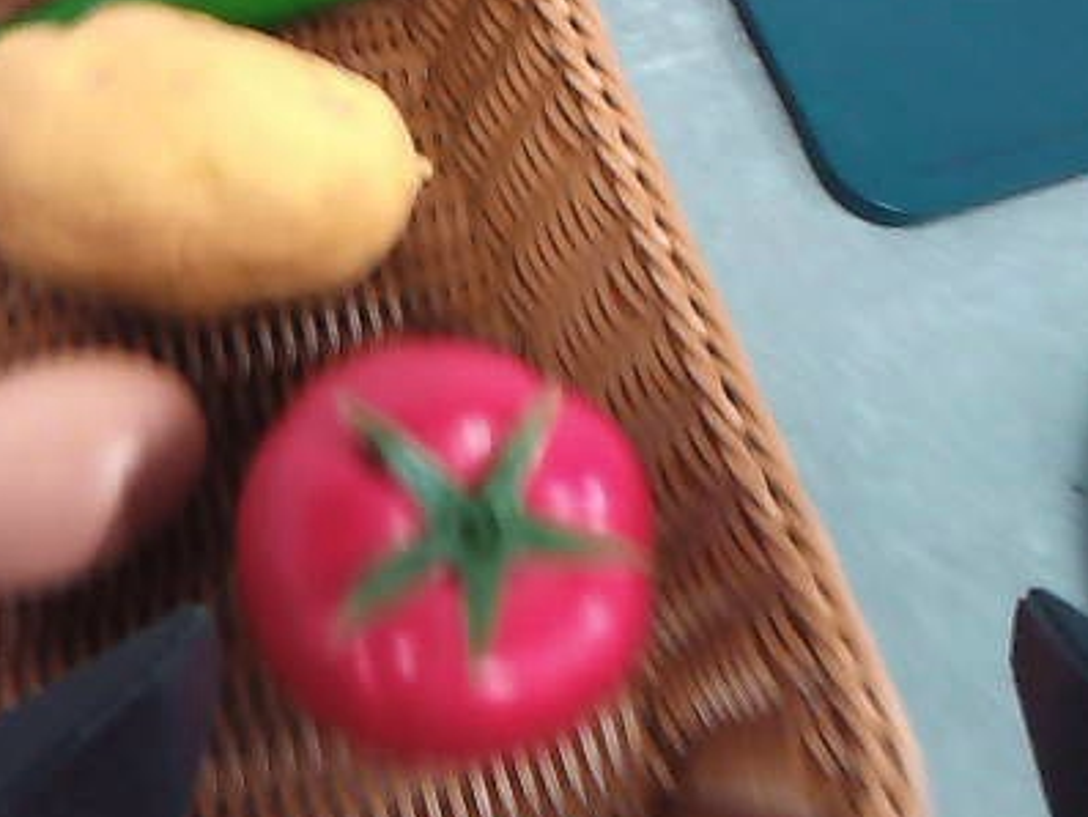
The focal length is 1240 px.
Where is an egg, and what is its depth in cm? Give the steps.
Position in the image: (47, 464)
Edge pixels: (0, 377), (90, 568)
Apparent span = sqrt((90 - 0)^2 + (568 - 377)^2) = 211 px
Real span ≈ 4.2 cm
Depth = focal length * real span / apparent span = 1240 * 4.2 / 211 = 24.7 cm
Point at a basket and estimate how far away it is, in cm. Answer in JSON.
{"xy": [628, 198], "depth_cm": 27.1}
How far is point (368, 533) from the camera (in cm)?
21.7
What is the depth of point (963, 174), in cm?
35.6
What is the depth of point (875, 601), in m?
0.306
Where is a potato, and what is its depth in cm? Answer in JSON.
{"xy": [184, 160], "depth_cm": 25.3}
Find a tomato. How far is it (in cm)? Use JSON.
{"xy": [442, 541], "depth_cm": 21.8}
